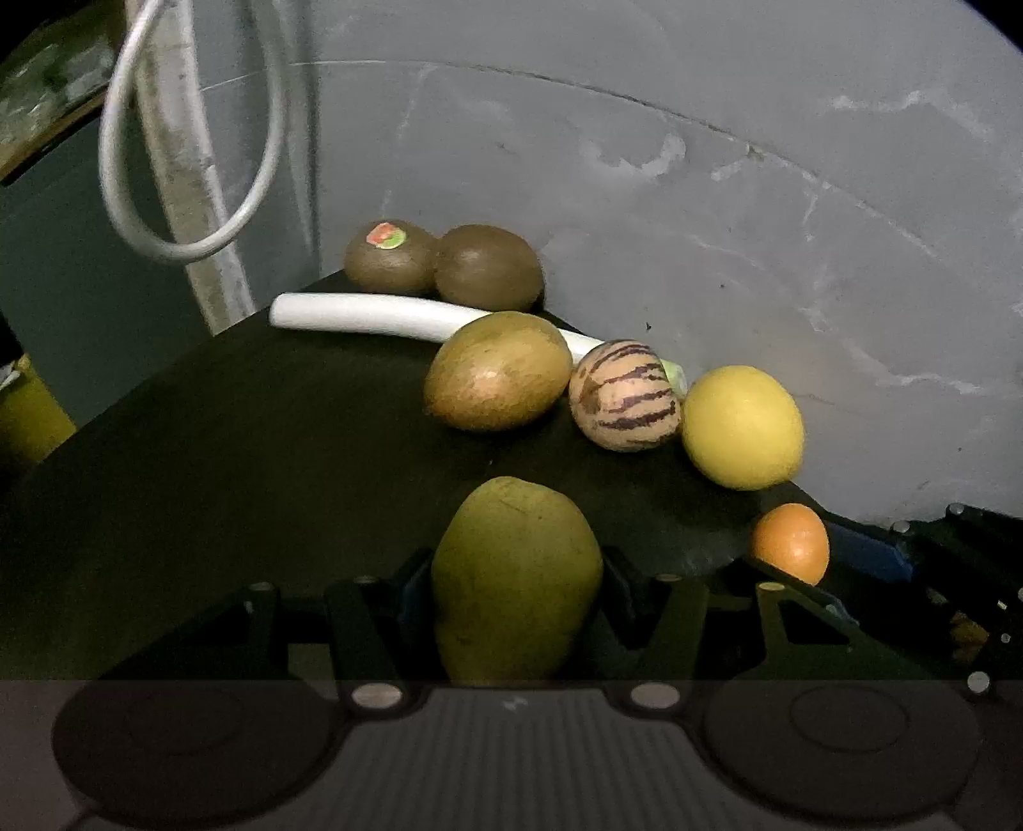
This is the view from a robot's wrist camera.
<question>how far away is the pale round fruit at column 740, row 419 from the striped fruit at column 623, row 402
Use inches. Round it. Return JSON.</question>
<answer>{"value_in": 2}</answer>
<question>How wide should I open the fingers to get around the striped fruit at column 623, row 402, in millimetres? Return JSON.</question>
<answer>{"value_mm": 44}</answer>
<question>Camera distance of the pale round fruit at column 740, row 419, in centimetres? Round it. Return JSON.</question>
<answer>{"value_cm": 18}</answer>
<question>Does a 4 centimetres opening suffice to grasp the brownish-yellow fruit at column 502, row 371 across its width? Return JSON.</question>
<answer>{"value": false}</answer>
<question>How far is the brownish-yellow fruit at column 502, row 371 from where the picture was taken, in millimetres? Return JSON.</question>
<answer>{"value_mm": 191}</answer>
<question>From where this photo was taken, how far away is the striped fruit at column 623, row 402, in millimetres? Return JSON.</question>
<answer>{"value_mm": 192}</answer>
